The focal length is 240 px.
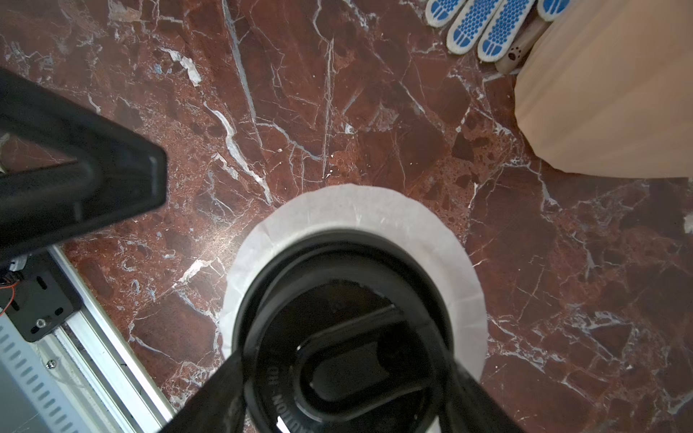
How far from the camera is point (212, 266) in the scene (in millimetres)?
278

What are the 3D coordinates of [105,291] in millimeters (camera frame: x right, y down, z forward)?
(-269, 79, 281)

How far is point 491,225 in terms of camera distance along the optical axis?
27.3 cm

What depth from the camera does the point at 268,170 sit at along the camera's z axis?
27.2 centimetres

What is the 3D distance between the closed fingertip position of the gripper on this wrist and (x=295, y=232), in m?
0.049

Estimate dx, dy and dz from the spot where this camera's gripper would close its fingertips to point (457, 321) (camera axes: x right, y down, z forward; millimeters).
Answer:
(49, -10, 6)

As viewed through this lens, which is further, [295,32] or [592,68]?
[295,32]

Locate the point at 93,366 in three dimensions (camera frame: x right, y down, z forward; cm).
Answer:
(-28.8, 16.3, 28.5)

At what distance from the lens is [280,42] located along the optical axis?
0.871ft

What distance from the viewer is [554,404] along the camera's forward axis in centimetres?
28.2

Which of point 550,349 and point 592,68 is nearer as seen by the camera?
point 592,68

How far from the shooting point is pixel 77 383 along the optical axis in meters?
0.282

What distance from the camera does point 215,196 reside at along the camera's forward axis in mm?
274

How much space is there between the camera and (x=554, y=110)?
208mm

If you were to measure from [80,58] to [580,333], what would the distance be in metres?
0.632

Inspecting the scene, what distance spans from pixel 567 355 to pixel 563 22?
317mm

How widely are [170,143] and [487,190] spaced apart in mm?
358

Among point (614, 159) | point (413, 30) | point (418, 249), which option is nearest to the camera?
point (418, 249)

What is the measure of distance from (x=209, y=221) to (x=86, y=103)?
0.183 m

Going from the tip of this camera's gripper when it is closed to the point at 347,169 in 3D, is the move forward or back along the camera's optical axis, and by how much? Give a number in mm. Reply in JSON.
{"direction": "forward", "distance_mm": 176}

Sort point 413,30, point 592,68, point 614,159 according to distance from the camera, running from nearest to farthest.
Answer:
point 592,68 → point 614,159 → point 413,30

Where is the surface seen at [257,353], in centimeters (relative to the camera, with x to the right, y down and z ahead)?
(-2.8, 4.3, 8.3)

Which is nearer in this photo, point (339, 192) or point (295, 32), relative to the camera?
point (339, 192)

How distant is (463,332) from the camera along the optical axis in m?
0.101

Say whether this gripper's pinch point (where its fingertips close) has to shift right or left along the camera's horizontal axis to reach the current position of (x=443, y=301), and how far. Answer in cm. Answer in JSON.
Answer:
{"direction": "right", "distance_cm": 4.2}

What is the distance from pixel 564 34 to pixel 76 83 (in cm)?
47.6

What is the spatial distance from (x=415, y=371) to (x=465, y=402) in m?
0.017
